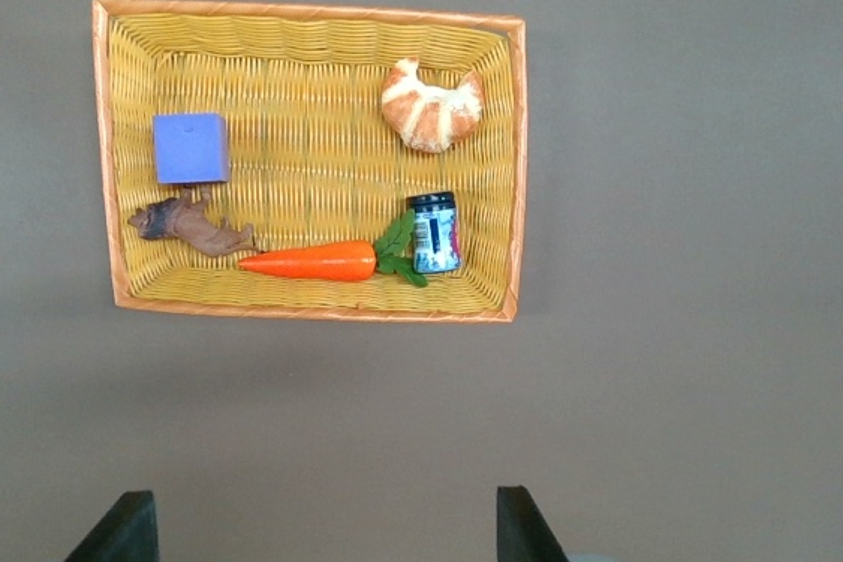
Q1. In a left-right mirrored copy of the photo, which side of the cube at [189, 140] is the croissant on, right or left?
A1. left

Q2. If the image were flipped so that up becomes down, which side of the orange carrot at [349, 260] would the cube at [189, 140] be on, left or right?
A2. left

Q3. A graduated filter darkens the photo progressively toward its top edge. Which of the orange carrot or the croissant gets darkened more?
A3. the croissant

